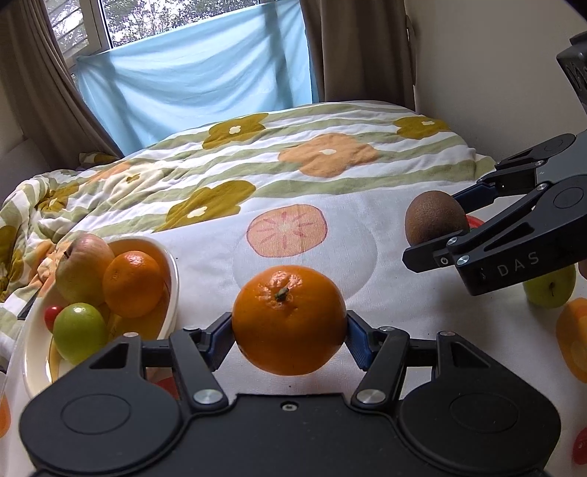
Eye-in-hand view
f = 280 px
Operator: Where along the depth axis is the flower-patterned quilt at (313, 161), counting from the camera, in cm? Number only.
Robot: 75.7
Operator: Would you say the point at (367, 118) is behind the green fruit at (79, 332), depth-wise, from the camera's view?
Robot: yes
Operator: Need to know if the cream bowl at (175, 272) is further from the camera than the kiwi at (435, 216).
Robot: yes
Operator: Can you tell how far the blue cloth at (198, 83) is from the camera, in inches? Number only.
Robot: 49.5
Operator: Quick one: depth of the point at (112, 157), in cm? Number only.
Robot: 130.9
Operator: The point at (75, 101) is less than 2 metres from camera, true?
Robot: yes
